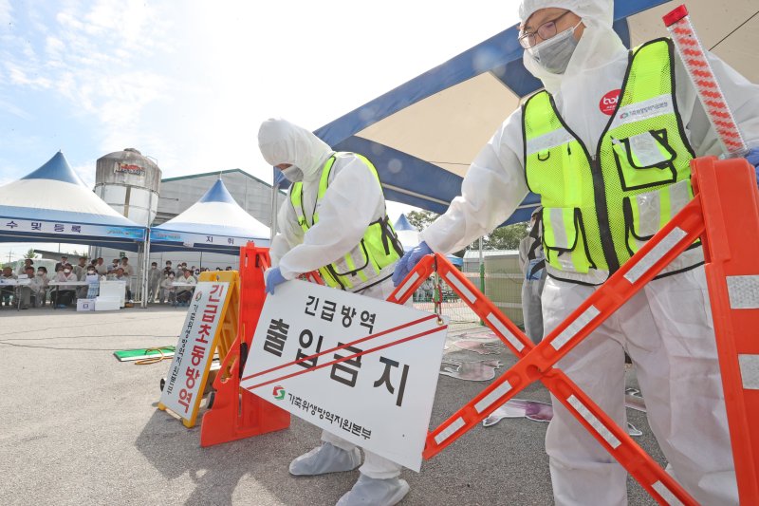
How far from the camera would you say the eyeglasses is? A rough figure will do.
Looks like 1.02 meters.
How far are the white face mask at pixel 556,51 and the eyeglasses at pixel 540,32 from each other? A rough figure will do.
Just about 0.06 meters.
